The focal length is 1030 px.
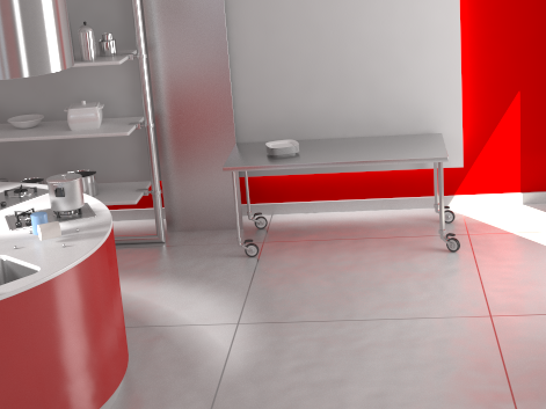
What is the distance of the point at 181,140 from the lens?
7.81 m

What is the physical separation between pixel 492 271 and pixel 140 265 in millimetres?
2451

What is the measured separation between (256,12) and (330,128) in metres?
1.03

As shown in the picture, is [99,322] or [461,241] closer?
[99,322]

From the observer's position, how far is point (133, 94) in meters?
7.81

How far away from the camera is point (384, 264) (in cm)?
699

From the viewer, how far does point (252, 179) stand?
8230mm

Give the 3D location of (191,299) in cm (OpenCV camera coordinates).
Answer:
(-52, 61, 664)

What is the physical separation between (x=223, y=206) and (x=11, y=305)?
354 centimetres

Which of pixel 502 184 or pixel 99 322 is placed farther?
pixel 502 184

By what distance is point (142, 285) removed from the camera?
6.95m

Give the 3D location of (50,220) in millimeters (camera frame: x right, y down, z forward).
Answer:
(-1181, 86, 5467)

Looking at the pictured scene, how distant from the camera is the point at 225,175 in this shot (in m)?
7.86

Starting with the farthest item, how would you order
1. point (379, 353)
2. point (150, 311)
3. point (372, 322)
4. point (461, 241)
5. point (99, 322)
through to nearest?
point (461, 241) → point (150, 311) → point (372, 322) → point (379, 353) → point (99, 322)

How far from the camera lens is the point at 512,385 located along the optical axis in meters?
5.19

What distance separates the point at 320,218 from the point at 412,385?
2954 millimetres

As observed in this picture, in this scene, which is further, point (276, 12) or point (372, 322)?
point (276, 12)

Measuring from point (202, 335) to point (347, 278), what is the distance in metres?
1.19

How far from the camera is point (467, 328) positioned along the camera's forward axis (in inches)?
232

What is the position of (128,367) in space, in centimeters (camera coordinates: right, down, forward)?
(-80, 91, 572)

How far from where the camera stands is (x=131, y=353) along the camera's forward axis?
5.90 m

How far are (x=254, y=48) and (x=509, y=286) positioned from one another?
2.61 meters

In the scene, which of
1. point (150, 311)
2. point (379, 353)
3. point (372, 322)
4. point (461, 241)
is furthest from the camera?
point (461, 241)
